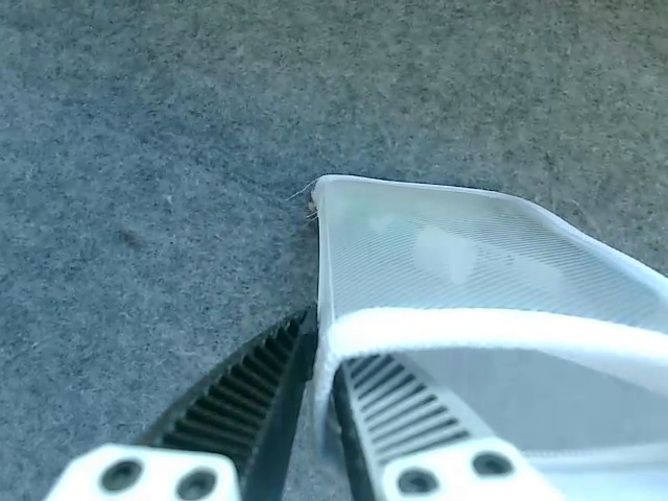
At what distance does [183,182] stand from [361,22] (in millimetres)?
152

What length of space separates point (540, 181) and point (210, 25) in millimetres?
225

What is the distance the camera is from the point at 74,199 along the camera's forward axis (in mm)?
262

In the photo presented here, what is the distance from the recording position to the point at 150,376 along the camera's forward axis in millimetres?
247

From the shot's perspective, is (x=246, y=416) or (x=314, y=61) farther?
(x=314, y=61)

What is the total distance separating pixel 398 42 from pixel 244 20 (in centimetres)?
9.8

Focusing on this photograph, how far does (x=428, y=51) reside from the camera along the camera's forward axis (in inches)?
11.85

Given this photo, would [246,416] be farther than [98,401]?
No

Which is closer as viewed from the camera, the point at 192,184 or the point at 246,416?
the point at 246,416

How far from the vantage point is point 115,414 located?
0.793ft

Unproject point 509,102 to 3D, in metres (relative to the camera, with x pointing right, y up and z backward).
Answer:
(0.110, 0.091, -0.298)

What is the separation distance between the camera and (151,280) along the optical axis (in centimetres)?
25.7

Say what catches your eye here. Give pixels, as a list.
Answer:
- pouch (448,261)

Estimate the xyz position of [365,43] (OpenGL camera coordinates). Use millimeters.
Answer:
(19, 129, -299)

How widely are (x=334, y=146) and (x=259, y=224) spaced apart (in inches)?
2.60

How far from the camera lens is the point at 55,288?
0.252 metres

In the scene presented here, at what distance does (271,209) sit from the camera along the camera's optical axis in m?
0.270

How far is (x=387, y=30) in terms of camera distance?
0.990ft
